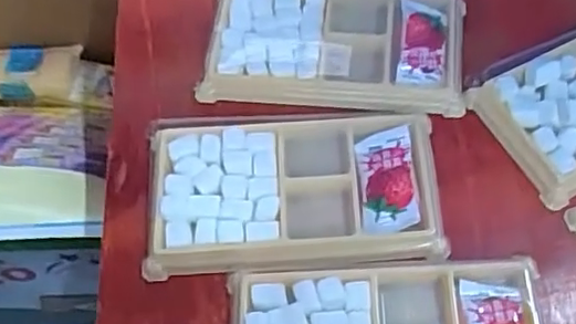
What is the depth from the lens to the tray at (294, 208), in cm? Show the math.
Edges: (149, 202), (436, 179)
Real size across the line of sight ≈ 13.7 cm
Size in pixels = √((436 - 149)² + (202 - 179)²) = 288 px
Focal length ≈ 650 px
Depth = focal length × real size / size in pixels = 650 × 13.7 / 288 = 30.9 cm
